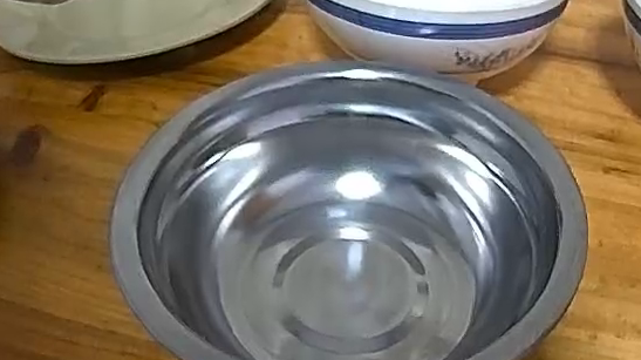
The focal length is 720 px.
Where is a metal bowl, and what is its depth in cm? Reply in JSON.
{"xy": [334, 236], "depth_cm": 23.0}
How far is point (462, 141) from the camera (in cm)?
21.9
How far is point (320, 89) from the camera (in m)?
0.232
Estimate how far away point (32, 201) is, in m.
0.263
